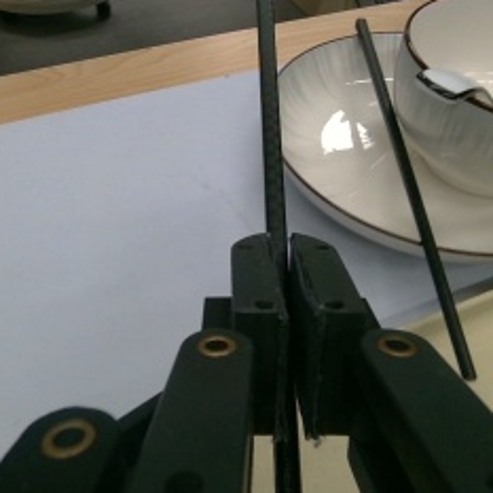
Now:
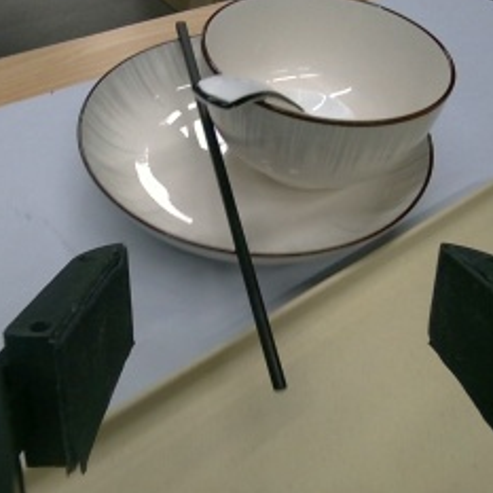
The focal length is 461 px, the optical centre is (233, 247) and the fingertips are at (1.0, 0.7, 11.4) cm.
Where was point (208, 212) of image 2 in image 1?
[379, 202]
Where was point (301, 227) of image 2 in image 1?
[472, 231]
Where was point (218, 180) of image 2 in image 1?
[401, 172]
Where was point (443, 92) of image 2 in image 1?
out of view
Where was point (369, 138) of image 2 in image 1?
out of view
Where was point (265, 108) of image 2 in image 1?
[475, 106]
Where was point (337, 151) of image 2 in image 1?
out of view
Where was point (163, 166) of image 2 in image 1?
[335, 155]
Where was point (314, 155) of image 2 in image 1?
out of view
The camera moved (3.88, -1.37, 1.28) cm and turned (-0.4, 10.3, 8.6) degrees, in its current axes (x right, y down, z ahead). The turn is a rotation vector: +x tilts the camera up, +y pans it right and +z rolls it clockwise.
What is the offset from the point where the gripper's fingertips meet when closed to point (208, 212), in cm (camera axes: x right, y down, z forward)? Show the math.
Match in image 1: (379, 202)
Lens distortion: small
With the camera's turn undone = (379, 202) rotated by (0.4, -10.3, -8.6) degrees = (284, 186)
Disparity in x = 284 - 208 = 76 px
Pixels from centre = 284 - 233 = 51 px
Depth = (focal length * move right - pixels from centre * move ahead) / disparity = (461 * 3.88 - 51 * 1.28) / 76 = (1788.68 - 65.28) / 76 = 1723.4 / 76 = 22.7 cm
Right of the camera = (x - centre x) * depth / focal length = (208 - 233) * 22.7 / 461 = -1.2 cm
Down from the camera = (y - centre y) * depth / focal length = (212 - 247) * 22.7 / 461 = -1.7 cm
Offset = (right, down, depth) - fingertips = (-1.2, -1.7, 22.7) - (1.0, 0.7, 11.4) = (-2.2, -2.4, 11.3) cm
Would the fingertips close on that exact spot? no
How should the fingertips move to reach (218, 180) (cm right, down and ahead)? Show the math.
Match in image 1: (401, 172)
Lens distortion: small
With the camera's turn undone = (401, 172) rotated by (0.4, -10.3, -8.6) degrees = (300, 155)
Disparity in x = 300 - 218 = 82 px
Pixels from centre = 300 - 233 = 67 px
Depth = (focal length * move right - pixels from centre * move ahead) / disparity = (461 * 3.88 - 67 * 1.28) / 82 = (1788.68 - 85.76) / 82 = 1702.92 / 82 = 20.8 cm
Right of the camera = (x - centre x) * depth / focal length = (218 - 233) * 20.8 / 461 = -0.7 cm
Down from the camera = (y - centre y) * depth / focal length = (180 - 247) * 20.8 / 461 = -3.0 cm
Offset = (right, down, depth) - fingertips = (-0.7, -3.0, 20.8) - (1.0, 0.7, 11.4) = (-1.7, -3.7, 9.4) cm
Would the fingertips close on that exact spot? no
